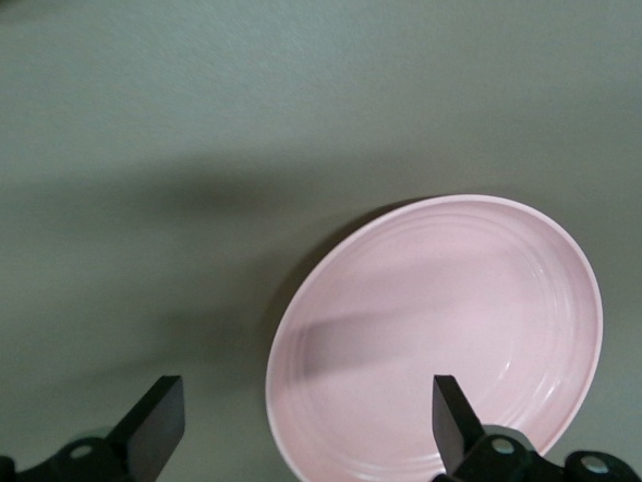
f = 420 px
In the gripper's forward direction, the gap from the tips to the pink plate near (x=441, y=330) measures 86 mm.
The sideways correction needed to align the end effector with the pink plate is 73 mm right.
